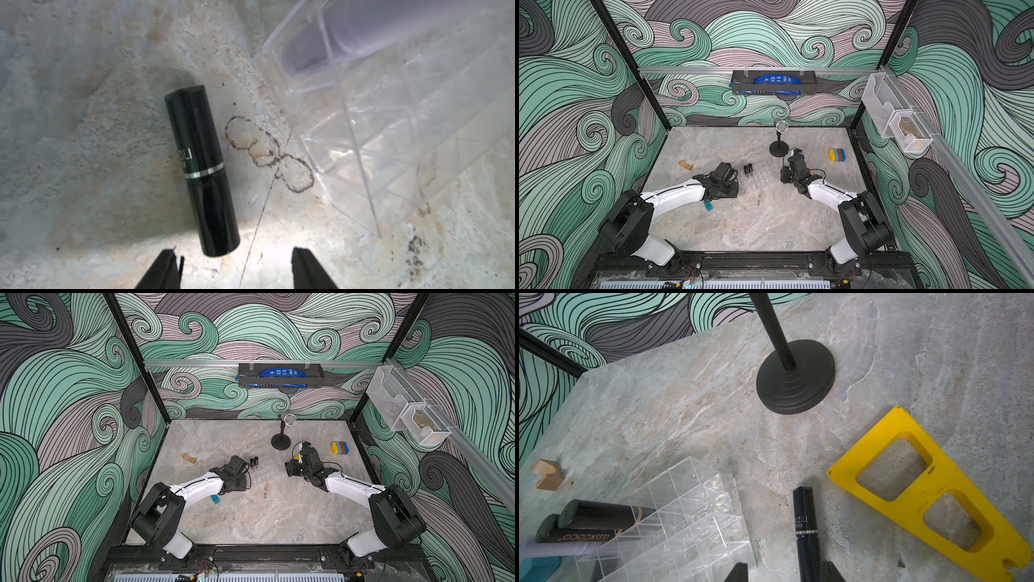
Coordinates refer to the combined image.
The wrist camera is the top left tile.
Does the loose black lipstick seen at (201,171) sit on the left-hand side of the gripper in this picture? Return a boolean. True
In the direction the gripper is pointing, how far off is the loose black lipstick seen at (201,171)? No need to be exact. 0.03 metres.
